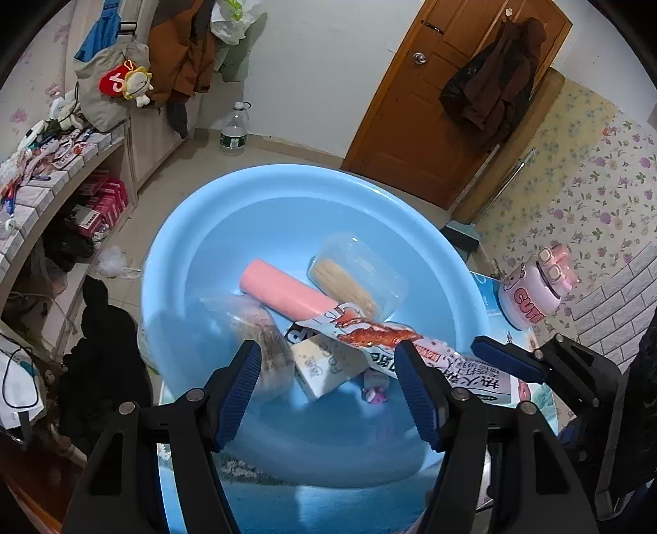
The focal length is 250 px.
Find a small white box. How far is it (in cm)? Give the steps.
Location: (325, 366)
Edges: (314, 335), (340, 385)
Apparent size = √((340 - 314)² + (385 - 335)²) = 56 px
Real size ≈ 4.5 cm
Distance from the camera = focal length × real size / apparent size = 250 × 4.5 / 56 = 20.1 cm
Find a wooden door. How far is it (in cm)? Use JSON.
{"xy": [431, 107], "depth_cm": 114.5}
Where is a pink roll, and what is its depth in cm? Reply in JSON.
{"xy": [286, 293], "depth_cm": 21.2}
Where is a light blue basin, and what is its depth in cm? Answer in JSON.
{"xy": [198, 263], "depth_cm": 15.9}
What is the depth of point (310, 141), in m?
1.398
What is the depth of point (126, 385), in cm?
46.7
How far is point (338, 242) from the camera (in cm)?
25.8
